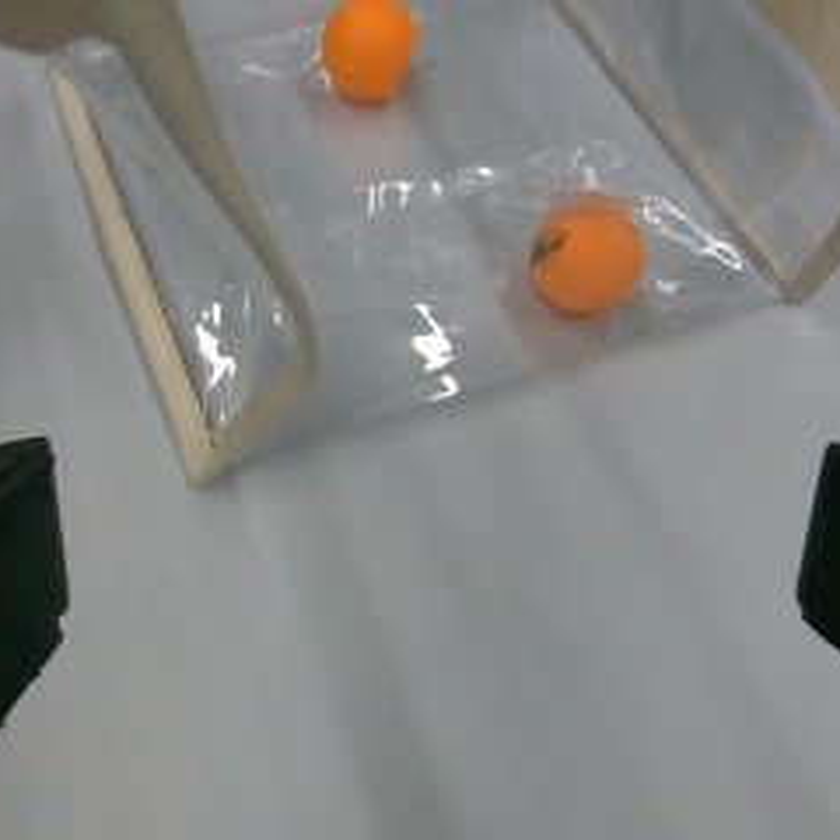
Any idea how wide the small orange ball at (586, 246) is?
4 cm
